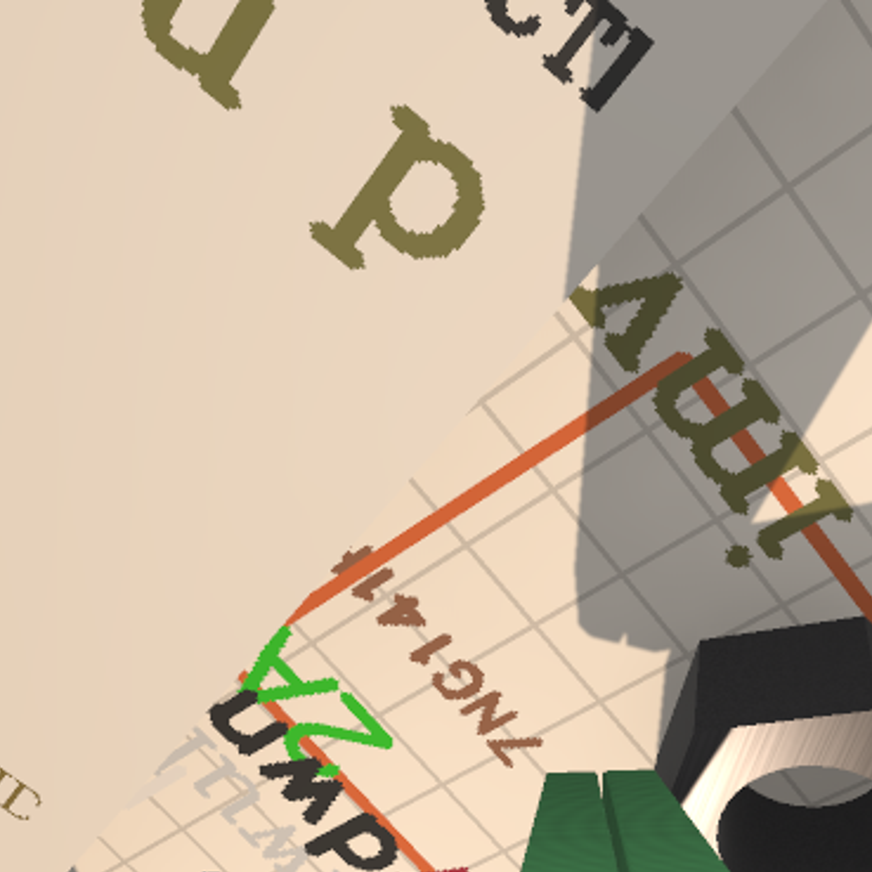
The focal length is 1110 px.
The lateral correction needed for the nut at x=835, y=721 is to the right.
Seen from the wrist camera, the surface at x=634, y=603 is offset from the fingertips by 0.5 cm to the right.
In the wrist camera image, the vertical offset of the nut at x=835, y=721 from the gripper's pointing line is 1.4 cm up.
